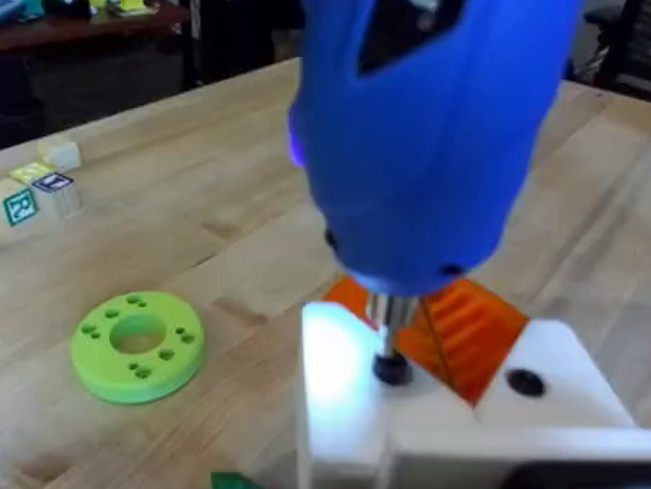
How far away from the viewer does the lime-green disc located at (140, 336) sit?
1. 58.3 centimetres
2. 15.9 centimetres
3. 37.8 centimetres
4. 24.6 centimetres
3
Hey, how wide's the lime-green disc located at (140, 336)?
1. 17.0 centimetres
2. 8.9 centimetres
2
